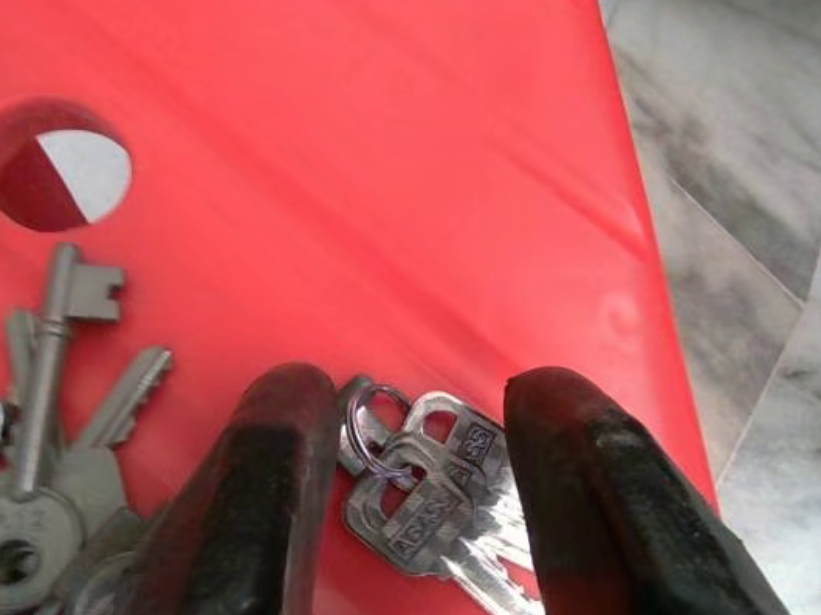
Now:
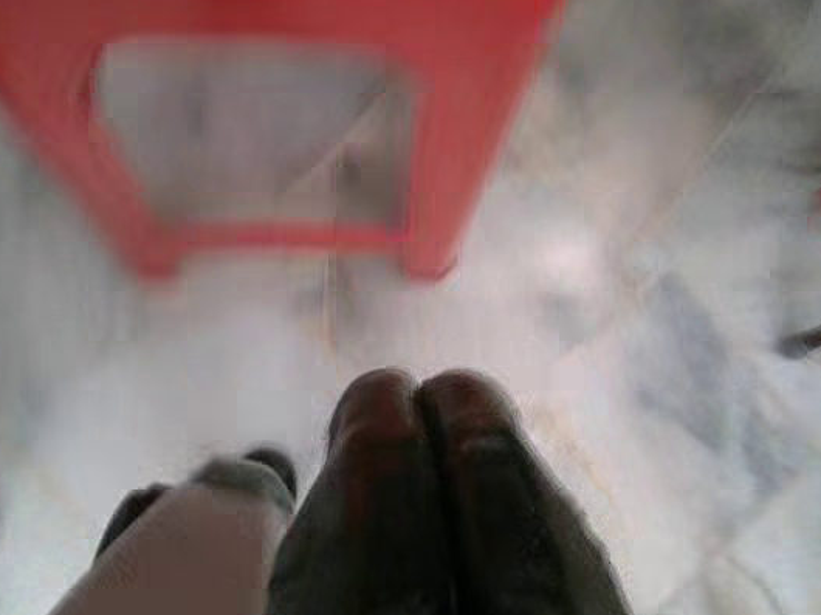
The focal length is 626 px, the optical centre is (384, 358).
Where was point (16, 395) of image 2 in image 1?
out of view
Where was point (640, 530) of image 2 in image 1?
out of view
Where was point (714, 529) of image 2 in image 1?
out of view
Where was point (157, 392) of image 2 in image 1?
out of view
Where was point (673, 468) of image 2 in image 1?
out of view
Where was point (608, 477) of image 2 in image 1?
out of view
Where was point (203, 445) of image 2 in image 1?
out of view
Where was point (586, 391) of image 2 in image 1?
out of view
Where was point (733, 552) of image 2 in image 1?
out of view
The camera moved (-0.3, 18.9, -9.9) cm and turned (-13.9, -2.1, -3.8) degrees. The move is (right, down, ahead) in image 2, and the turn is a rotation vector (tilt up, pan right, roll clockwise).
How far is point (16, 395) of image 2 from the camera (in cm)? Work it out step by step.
Match in image 1: out of view, so can't triangulate
Estimated depth ≈ 60.0 cm
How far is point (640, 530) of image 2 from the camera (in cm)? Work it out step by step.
Match in image 1: out of view, so can't triangulate
Estimated depth ≈ 65.6 cm
